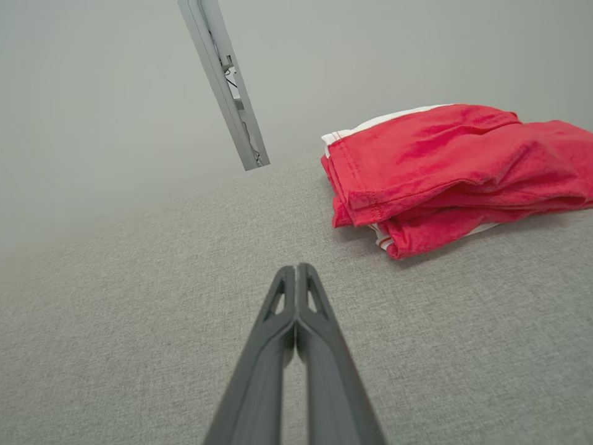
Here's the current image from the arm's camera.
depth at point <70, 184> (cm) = 77.1
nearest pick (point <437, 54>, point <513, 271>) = point <513, 271>
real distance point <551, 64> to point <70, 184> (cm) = 120.1
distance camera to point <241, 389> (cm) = 5.8
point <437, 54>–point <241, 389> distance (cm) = 82.3
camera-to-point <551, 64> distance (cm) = 72.0
